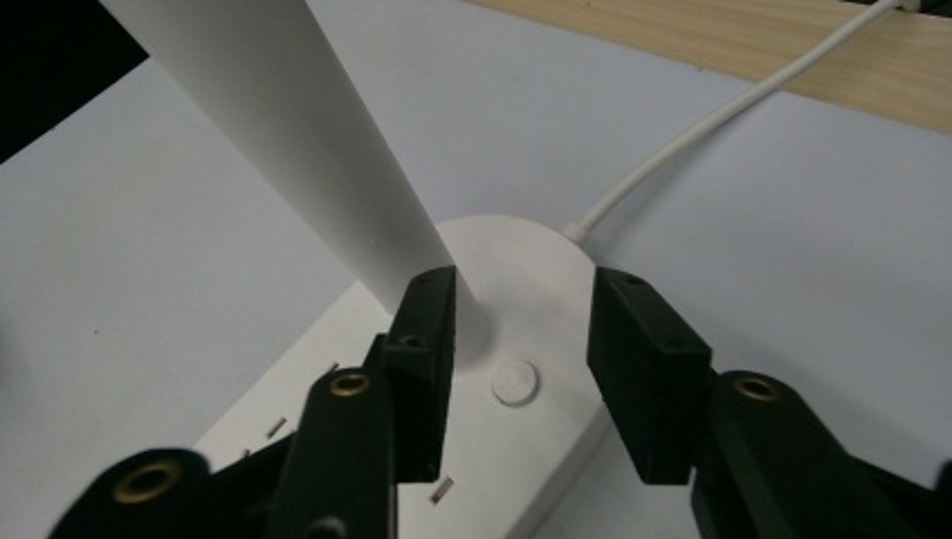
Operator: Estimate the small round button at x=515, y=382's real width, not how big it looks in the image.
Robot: 1.3 cm
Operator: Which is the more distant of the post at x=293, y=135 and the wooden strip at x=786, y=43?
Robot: the wooden strip
